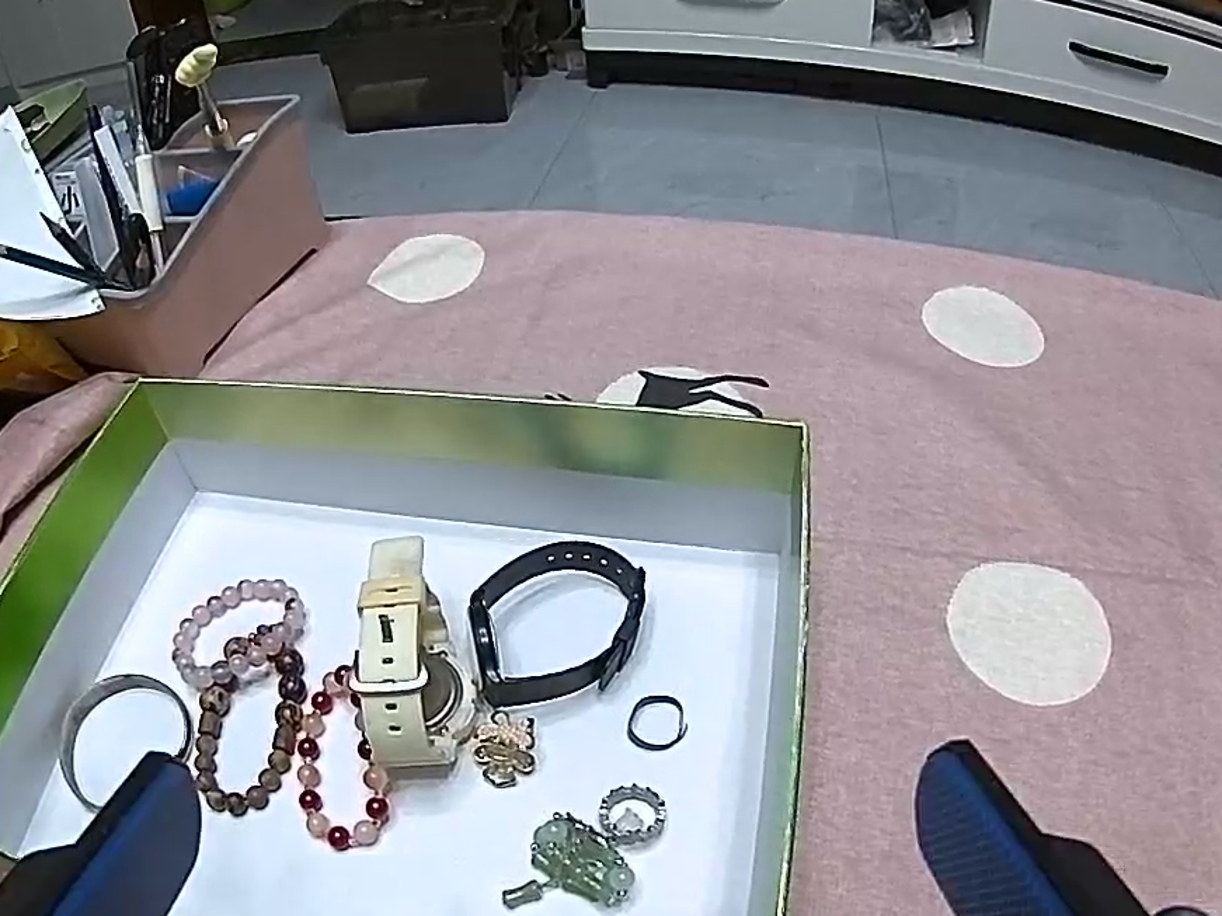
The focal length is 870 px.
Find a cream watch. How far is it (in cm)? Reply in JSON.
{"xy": [415, 696], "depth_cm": 25.9}
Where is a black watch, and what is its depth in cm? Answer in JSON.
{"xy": [571, 556], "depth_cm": 33.4}
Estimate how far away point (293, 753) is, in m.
0.303
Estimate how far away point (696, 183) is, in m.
1.450
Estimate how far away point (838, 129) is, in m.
1.563
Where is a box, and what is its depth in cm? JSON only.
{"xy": [197, 487], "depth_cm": 39.0}
